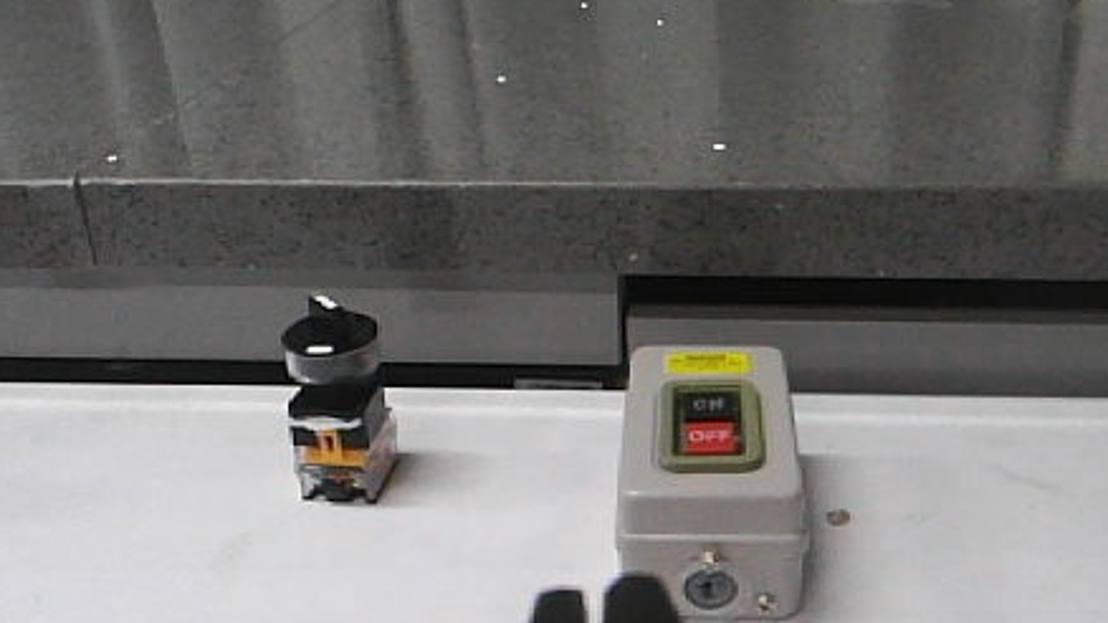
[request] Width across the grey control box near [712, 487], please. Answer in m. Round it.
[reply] Approximately 0.05 m.
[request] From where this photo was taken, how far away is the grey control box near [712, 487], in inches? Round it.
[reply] That's 15 in.
